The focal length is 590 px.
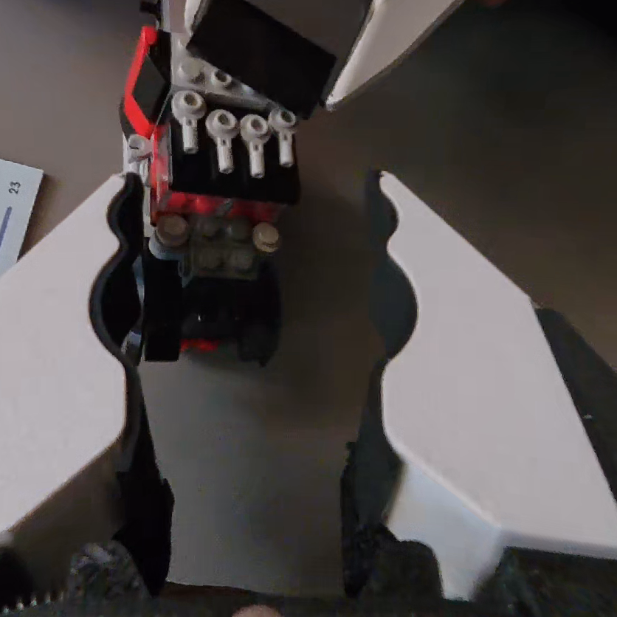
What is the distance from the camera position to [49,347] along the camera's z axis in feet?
0.272

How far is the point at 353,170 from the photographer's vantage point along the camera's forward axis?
211 millimetres

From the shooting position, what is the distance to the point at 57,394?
0.077m

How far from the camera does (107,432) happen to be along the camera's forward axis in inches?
2.88

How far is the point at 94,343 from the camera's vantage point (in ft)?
0.276

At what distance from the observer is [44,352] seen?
8.2 cm

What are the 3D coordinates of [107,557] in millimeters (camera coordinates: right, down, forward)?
(-21, 24, 61)

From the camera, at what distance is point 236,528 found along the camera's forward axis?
0.155m

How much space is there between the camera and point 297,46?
0.134m

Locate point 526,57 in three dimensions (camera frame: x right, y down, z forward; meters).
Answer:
(0.101, -0.121, 0.282)

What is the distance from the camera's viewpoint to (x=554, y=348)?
0.090 meters
